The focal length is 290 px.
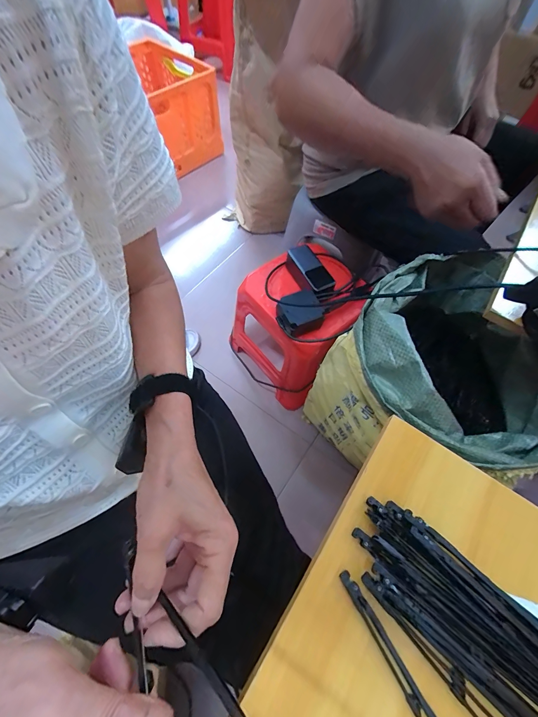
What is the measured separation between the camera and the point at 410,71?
59.4cm

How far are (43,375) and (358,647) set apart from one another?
30.7cm

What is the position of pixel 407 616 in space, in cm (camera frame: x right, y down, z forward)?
(10.4, 19.4, 22.1)

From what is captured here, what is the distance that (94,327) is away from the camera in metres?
0.221

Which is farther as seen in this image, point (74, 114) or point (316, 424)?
point (316, 424)

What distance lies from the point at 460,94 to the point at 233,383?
0.780 m

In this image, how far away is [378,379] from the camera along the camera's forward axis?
447 millimetres

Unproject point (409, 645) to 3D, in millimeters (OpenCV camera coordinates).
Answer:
(104, 212, 218)

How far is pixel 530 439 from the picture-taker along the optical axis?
42.9cm

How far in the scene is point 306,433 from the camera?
79.6cm

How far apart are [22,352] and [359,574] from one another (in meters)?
0.296

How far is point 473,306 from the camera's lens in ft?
1.831

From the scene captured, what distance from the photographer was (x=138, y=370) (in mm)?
290

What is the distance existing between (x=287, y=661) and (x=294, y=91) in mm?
679

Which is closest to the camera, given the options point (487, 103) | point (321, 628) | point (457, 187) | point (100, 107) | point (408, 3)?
point (100, 107)

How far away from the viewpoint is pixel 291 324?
59.0 cm

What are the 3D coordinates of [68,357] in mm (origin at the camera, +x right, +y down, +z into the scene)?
(-151, 0, 222)

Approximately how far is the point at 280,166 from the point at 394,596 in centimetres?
94.4

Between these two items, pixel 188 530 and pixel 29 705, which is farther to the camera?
pixel 188 530

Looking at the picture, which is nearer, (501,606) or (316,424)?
(501,606)

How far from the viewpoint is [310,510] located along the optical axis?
0.808 m

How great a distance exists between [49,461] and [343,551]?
0.268 m

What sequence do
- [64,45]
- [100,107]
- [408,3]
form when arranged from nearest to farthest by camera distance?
[64,45]
[100,107]
[408,3]
